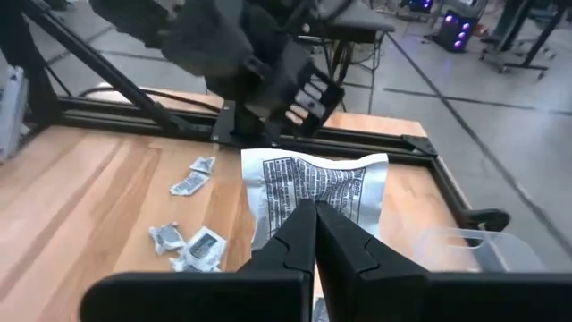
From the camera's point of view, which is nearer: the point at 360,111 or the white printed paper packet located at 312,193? The white printed paper packet located at 312,193 is the nearer one.
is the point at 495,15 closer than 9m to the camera Yes.
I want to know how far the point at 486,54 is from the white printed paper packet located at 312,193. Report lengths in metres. About 5.328m apart.
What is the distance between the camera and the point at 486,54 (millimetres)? Its depth is about 4245mm.
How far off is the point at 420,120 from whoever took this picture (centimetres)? 259.4cm, roughly.
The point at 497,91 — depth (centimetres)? Roughly 333.3cm.
